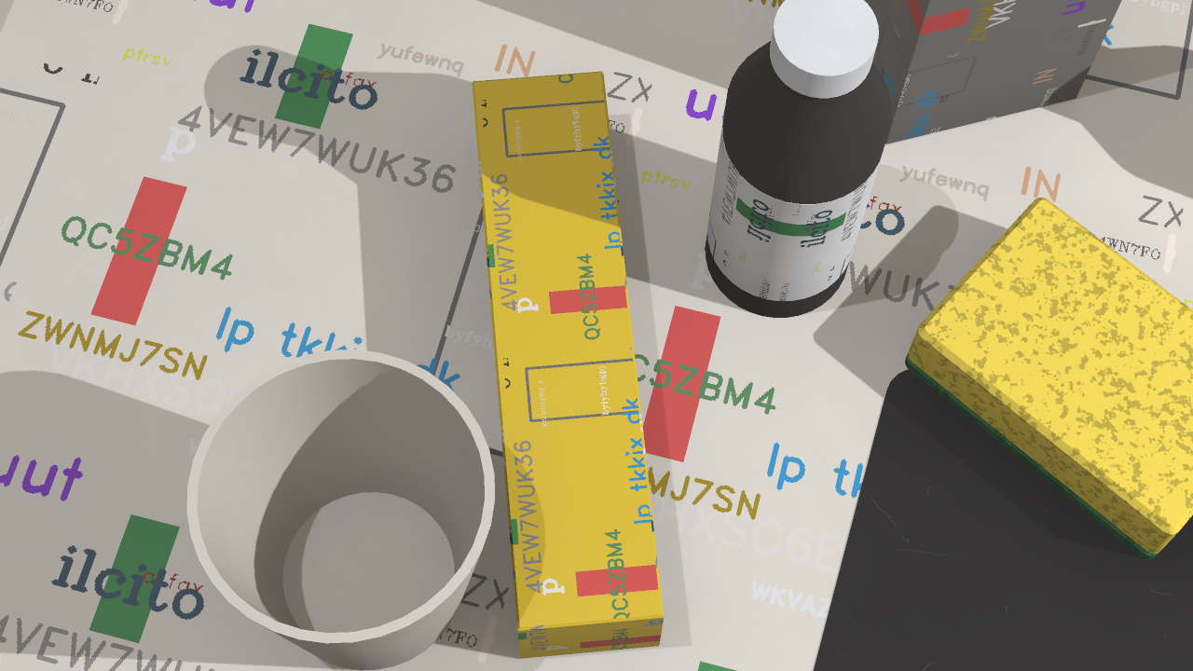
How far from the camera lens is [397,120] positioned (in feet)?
2.437

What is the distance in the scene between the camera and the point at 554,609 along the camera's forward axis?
0.635m

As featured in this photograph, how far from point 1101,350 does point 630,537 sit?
170 millimetres

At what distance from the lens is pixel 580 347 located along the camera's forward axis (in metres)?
0.669

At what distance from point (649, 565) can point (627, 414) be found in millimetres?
51

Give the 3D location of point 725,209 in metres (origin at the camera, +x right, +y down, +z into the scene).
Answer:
(0.042, -0.041, 0.666)

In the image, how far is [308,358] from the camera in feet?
2.000

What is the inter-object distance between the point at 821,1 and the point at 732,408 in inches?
6.58

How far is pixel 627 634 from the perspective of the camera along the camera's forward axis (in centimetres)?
65.1

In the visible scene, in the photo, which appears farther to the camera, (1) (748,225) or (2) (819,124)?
(1) (748,225)

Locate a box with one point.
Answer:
(566,369)

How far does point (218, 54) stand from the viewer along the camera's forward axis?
0.752 m

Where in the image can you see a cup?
(344, 505)

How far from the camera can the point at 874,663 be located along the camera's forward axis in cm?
66.9

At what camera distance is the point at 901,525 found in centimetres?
68.7

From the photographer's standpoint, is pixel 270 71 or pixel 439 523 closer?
pixel 439 523

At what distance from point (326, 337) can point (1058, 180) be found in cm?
26.7

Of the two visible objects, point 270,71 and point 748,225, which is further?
point 270,71

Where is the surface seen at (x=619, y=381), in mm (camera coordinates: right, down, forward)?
(7, 15, 664)
